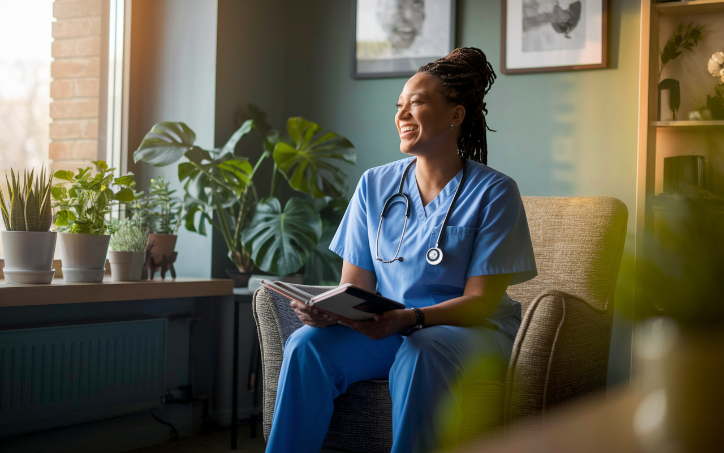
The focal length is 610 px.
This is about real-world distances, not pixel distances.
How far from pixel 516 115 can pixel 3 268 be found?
1.84m

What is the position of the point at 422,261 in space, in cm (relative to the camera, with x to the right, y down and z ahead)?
(14, 8, 141)

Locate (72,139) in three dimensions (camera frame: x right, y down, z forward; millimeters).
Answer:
(-1074, -324, 2262)

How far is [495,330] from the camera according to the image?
1.37 meters

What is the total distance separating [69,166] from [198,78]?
1.93 feet

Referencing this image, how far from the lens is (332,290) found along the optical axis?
46.9 inches

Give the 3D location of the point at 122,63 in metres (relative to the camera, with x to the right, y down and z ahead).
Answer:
(-0.95, -0.65, 2.42)

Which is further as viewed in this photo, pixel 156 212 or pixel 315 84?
pixel 315 84

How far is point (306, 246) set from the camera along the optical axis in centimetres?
216

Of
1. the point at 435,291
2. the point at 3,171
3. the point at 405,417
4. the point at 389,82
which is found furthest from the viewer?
the point at 389,82

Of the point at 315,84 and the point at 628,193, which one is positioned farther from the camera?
the point at 315,84

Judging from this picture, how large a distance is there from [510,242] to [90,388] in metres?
1.37

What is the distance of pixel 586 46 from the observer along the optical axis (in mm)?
2238

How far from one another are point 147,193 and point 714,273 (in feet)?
7.32

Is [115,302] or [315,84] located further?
[315,84]

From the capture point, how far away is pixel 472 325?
1.34 meters

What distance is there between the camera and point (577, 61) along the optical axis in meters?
2.25

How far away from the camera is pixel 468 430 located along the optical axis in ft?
4.11

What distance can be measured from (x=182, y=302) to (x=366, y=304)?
1.28 m

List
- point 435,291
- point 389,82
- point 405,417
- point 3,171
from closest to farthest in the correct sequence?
point 405,417, point 435,291, point 3,171, point 389,82

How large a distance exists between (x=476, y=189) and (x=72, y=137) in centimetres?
159

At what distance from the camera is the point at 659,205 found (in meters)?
0.46

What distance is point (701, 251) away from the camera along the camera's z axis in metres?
0.35
